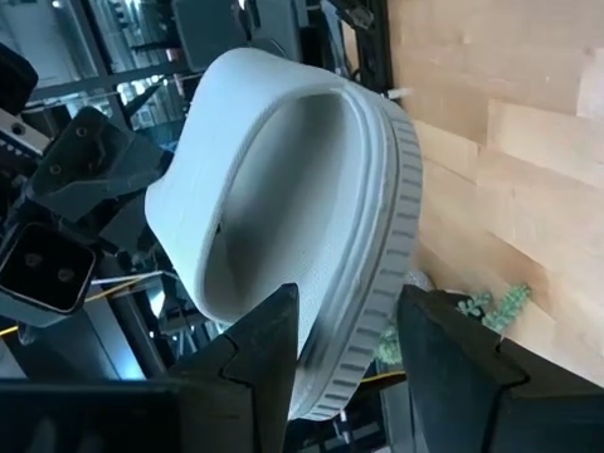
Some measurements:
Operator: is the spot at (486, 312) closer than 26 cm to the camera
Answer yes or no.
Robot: No.
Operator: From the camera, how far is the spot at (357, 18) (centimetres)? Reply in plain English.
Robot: The depth of the spot at (357, 18) is 54.6 cm.
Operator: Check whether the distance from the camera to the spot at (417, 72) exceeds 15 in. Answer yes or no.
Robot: Yes.
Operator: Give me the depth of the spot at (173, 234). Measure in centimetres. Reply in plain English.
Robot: In this image, the depth of the spot at (173, 234) is roughly 16.6 cm.
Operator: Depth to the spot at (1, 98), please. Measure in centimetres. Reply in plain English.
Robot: Looking through the camera, the spot at (1, 98) is about 20.5 cm away.
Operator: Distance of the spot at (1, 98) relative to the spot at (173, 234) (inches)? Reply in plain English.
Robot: Straight-line distance, the spot at (173, 234) to the spot at (1, 98): 4.9 in.
